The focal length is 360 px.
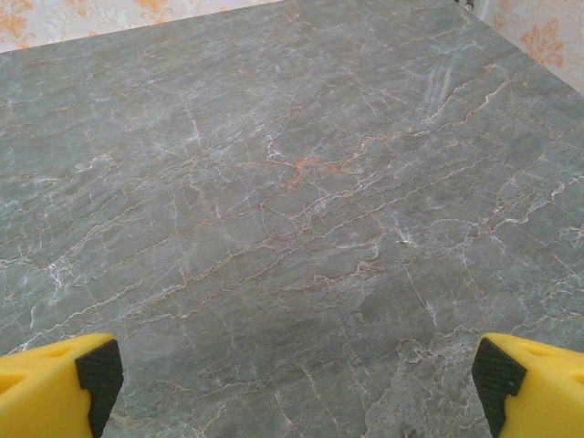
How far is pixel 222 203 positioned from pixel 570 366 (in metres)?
0.18

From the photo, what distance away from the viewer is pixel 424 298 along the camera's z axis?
0.17m

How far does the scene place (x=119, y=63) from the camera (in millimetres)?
334

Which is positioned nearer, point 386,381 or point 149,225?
point 386,381

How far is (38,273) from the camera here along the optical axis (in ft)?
0.63

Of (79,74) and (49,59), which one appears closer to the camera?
(79,74)

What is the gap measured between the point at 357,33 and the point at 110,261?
0.948ft

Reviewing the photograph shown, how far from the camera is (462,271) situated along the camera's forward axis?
0.17 metres

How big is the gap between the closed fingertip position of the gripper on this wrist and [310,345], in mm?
68

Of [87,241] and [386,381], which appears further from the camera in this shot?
[87,241]

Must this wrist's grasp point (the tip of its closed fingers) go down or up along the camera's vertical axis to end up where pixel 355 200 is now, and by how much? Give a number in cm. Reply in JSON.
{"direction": "up", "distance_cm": 4.4}

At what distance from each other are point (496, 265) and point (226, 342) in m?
0.14

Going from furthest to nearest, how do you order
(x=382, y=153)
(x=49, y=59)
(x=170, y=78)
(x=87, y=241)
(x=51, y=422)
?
(x=49, y=59) > (x=170, y=78) > (x=382, y=153) > (x=87, y=241) > (x=51, y=422)

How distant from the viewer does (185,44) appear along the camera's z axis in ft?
1.14

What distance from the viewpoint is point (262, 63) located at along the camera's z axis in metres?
0.31

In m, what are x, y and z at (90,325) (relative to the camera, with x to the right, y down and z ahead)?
(-0.099, 0.053, 0.171)

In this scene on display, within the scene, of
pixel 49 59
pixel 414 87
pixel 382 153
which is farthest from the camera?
pixel 49 59

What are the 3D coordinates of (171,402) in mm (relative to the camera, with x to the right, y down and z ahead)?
(-52, 78, 147)

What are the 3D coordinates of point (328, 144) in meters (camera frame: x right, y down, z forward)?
(0.022, -0.048, 0.238)

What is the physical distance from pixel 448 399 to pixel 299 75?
0.25m

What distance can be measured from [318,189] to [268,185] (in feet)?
0.10

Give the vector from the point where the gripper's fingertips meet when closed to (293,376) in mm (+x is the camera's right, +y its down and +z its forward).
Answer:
(-1, 32, 56)

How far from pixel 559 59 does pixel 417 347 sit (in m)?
0.33

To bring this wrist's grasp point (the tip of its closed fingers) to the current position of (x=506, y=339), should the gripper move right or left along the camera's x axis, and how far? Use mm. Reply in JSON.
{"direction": "right", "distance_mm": 49}

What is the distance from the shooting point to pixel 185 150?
0.811ft

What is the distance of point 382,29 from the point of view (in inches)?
13.18

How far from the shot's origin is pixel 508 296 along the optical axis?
164 mm
